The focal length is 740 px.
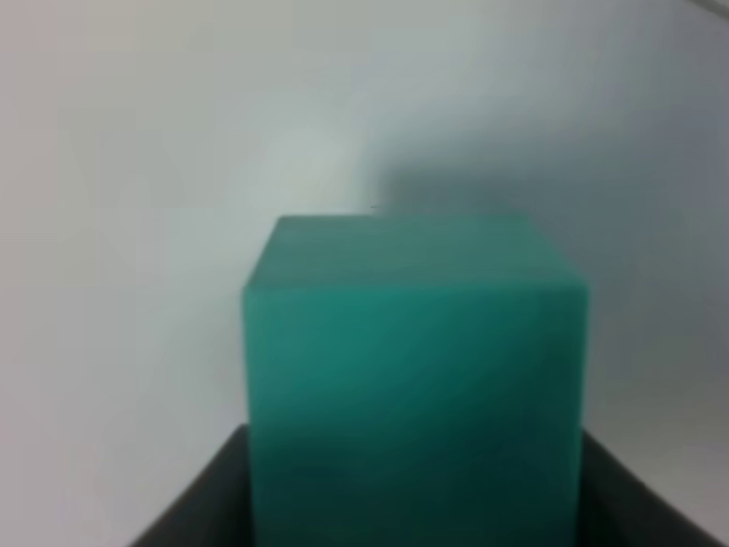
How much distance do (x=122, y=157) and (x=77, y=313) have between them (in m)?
0.040

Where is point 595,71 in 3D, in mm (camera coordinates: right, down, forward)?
(49, -43, 159)

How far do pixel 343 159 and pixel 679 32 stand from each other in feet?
0.247

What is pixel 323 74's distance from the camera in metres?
0.167

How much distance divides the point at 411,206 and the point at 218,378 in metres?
0.064

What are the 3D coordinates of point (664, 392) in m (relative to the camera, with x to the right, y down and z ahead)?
(0.067, 0.027, 0.168)

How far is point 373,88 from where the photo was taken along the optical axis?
166mm

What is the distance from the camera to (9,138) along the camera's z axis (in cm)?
18.1

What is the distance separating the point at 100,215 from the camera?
180 mm

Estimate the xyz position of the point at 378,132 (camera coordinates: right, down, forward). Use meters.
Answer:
(0.003, -0.032, 0.168)

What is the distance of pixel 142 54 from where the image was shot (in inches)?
6.78

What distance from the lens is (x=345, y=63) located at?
0.546ft

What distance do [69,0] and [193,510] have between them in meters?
0.125

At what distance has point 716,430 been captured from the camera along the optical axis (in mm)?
167

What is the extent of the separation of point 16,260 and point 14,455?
50mm

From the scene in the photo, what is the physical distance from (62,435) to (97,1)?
105 millimetres

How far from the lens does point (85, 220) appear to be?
18.1 cm

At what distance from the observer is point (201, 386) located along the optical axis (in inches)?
7.31
